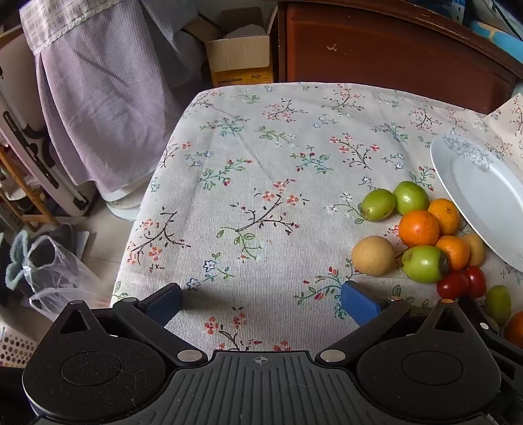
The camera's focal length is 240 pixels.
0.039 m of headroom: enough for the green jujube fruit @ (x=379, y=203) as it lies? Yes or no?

Yes

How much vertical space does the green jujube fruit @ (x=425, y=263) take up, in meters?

About 0.031 m

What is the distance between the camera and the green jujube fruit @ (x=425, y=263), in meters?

About 0.133 m

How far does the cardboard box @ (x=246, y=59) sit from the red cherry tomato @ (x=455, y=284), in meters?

About 0.482 m

